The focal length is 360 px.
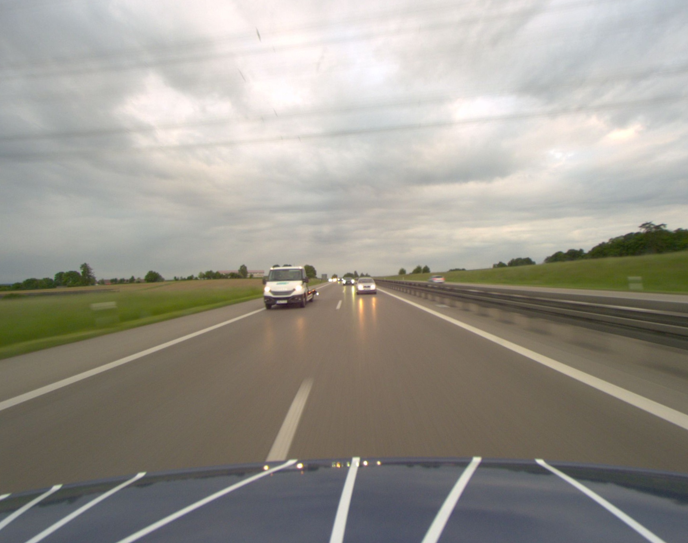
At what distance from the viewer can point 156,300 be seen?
71.8ft

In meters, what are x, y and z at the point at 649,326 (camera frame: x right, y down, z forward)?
(7.04, 1.27, 7.94)

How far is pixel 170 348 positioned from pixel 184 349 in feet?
1.34

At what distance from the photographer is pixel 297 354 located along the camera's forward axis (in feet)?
25.6

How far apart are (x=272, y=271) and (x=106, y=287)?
14.8 meters

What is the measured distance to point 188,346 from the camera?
9.32 meters

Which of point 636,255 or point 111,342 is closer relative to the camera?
point 111,342

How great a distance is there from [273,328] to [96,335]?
5.39 meters

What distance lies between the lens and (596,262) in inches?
1604

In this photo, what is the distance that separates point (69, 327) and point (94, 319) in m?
1.50

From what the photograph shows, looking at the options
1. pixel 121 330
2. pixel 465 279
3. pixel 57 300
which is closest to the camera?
pixel 121 330

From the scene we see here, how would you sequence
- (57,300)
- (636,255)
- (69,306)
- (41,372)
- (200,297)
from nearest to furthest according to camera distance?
(41,372) → (69,306) → (57,300) → (200,297) → (636,255)

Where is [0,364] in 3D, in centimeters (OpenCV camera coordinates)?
(-754, 206, 812)

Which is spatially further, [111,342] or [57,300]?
[57,300]

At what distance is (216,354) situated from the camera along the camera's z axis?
813cm

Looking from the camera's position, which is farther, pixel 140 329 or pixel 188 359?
pixel 140 329

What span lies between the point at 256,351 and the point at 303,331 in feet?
9.30

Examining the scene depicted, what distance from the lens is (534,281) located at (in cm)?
4103

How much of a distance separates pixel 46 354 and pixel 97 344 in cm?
122

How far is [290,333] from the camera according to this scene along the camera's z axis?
10.6 meters

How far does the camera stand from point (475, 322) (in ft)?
39.2

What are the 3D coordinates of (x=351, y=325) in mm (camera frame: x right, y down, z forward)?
(272, 1809, 11920)

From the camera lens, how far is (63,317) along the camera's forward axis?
542 inches
